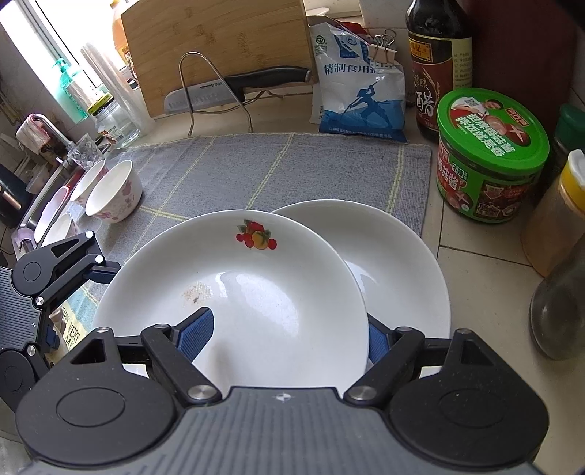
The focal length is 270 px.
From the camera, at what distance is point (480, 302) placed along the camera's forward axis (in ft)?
0.537

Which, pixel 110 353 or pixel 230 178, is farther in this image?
pixel 230 178

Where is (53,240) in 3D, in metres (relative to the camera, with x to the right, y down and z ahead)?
(-0.444, -0.017, 0.391)

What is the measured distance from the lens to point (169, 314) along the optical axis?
169mm

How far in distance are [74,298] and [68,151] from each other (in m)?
0.710

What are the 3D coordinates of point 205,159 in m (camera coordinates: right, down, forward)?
(-0.115, -0.134, 0.384)

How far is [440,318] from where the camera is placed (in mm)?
134

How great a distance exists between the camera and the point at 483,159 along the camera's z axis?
0.461 feet

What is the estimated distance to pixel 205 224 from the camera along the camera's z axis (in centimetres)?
17.5

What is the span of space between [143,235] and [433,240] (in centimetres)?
34.6

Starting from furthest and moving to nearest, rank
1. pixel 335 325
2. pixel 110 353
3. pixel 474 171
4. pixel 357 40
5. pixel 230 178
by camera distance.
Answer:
1. pixel 230 178
2. pixel 357 40
3. pixel 474 171
4. pixel 335 325
5. pixel 110 353

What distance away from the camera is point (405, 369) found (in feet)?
0.218

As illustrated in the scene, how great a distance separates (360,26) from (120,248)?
1.469ft

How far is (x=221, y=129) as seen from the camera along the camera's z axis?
1.382ft

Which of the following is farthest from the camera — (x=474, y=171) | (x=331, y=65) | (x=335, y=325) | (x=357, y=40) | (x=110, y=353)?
(x=331, y=65)

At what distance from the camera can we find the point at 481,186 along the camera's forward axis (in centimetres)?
16.2

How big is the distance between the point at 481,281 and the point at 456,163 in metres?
0.094

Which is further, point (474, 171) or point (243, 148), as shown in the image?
point (243, 148)

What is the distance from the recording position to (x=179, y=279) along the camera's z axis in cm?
17.7

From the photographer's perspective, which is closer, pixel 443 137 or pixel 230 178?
pixel 443 137

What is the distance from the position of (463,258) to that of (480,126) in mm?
107

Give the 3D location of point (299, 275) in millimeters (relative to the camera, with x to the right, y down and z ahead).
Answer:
(10, 15, 152)

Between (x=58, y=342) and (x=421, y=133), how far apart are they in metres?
0.416
